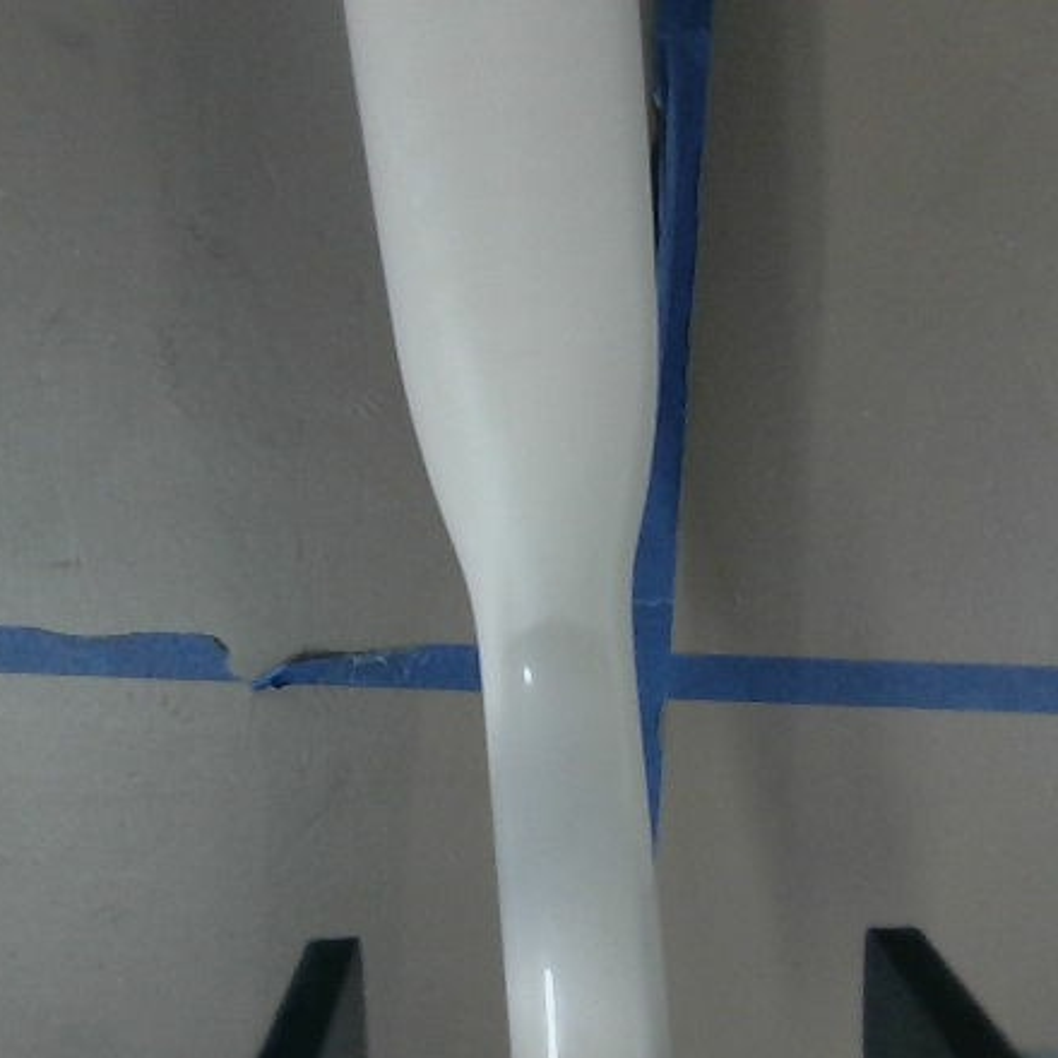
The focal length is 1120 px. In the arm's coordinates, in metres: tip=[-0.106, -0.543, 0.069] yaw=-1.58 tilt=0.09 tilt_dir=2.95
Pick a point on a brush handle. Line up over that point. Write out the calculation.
Brush handle: pixel (522, 361)
Spot straight below the gripper: (610, 983)
Offset right in the image ~ -0.010 m
Offset up in the image ~ 0.088 m
Image right, in the arm's axes = (cos(yaw), sin(yaw)) = (cos(-1.58), sin(-1.58)) = (-0.009, -1.000)
Image up, in the arm's axes = (-sin(yaw), cos(yaw)) = (1.000, -0.009)
Move = offset right * image right + offset up * image up = -0.010 * (-0.009, -1.000) + 0.088 * (1.000, -0.009) = (0.088, 0.009) m
Goal = tip + move = (-0.106, -0.543) + (0.088, 0.009) = (-0.018, -0.534) m
Length of the move = sqrt(0.088**2 + 0.009**2) = 0.088 m
Lined up before the move (within 0.02 m)? 0.088 >= 0.02, so no
